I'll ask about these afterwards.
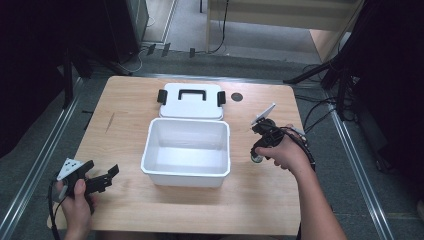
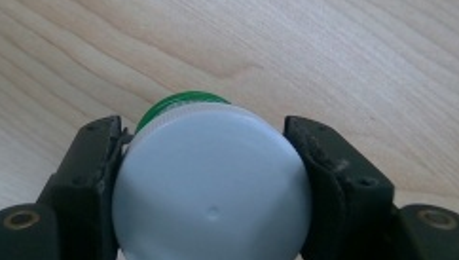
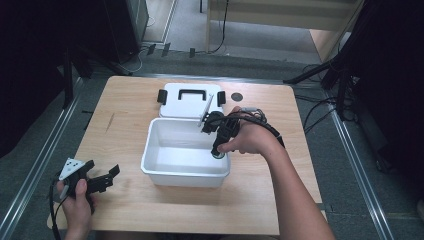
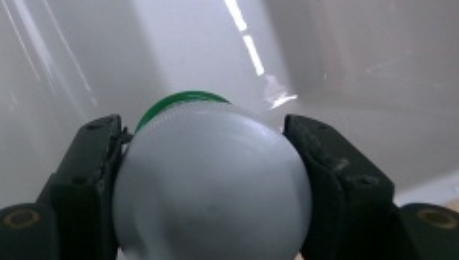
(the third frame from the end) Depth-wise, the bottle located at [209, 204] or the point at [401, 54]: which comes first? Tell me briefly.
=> The bottle located at [209, 204], it seems.
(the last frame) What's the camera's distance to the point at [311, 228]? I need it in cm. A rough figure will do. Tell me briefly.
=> 9 centimetres, roughly.
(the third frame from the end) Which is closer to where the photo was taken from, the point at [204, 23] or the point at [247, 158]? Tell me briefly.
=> Closer: the point at [247, 158]
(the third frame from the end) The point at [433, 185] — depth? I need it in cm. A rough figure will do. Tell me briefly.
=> Its depth is about 19 centimetres.
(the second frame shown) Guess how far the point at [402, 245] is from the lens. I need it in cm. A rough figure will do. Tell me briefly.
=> Its depth is about 7 centimetres.
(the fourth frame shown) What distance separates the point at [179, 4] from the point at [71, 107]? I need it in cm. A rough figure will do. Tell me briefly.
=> 8 centimetres
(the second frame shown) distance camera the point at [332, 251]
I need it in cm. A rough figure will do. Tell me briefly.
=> The point at [332, 251] sits about 8 centimetres away.
